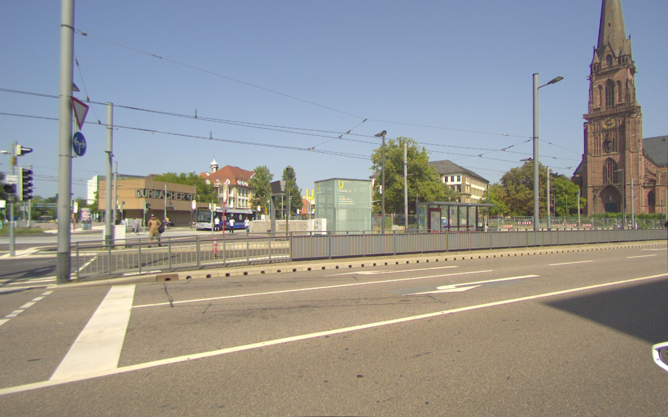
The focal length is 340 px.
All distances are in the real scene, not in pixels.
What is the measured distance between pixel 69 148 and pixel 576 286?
12028 mm

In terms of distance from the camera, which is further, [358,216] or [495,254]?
[358,216]

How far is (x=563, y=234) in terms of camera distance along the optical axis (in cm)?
1927

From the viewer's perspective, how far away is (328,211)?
24.9 m

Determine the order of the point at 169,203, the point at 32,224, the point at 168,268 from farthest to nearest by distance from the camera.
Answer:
1. the point at 169,203
2. the point at 32,224
3. the point at 168,268

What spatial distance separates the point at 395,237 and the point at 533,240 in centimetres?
933

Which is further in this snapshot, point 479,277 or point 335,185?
point 335,185

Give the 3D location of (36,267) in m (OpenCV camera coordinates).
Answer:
(-9.66, 1.76, 11.01)

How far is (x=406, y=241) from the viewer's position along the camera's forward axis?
13.6 meters

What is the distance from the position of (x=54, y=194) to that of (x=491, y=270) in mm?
11474

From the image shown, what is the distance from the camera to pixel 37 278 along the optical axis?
27.9 ft

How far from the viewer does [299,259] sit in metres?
11.1

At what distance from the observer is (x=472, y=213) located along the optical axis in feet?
123

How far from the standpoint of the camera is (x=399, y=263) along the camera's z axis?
1152 centimetres

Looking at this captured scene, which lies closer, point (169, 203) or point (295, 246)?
point (295, 246)

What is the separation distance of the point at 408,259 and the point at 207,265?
7.07 meters

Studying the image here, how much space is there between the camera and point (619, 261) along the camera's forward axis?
11.7 meters

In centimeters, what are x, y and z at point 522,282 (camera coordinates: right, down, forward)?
(418, 154, 770)

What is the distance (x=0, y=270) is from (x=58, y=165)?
510 centimetres

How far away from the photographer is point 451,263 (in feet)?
38.2

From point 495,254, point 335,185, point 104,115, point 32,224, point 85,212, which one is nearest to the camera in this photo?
point 495,254

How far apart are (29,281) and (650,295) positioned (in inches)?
521

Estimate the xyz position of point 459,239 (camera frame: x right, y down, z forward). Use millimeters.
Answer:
(5429, 1223, 15145)
